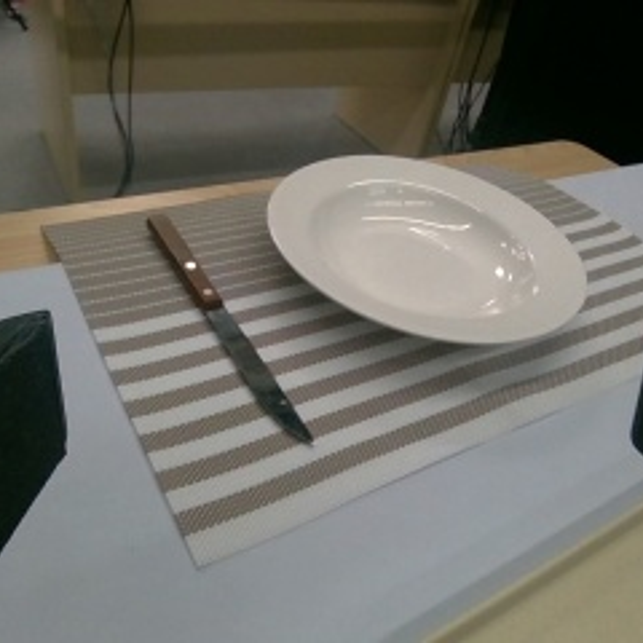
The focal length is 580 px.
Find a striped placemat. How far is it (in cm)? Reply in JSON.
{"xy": [403, 397], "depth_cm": 32.2}
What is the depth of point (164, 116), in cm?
223.1
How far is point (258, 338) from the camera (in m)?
0.34
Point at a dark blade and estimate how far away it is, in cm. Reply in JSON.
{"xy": [255, 373], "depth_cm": 31.7}
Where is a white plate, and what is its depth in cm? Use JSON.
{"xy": [427, 247], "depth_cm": 42.7}
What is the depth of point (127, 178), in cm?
181.6
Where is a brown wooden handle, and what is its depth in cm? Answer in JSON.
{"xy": [167, 234], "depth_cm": 39.2}
